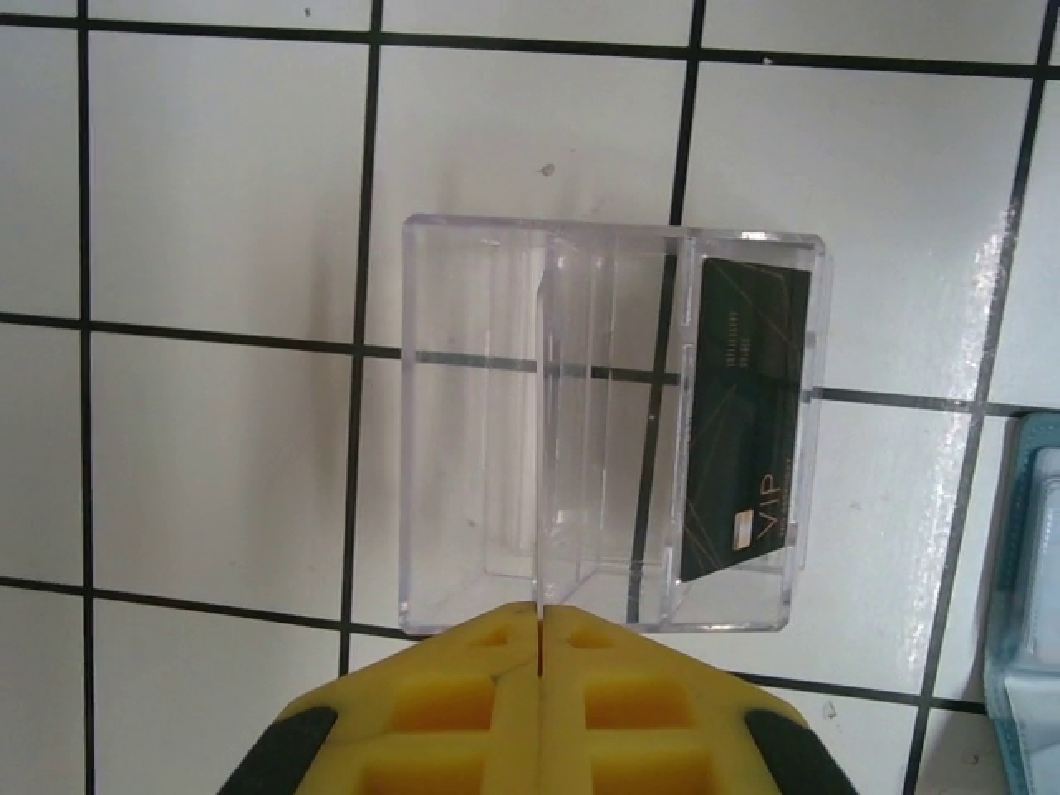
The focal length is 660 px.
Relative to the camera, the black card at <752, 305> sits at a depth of 6.6 inches.
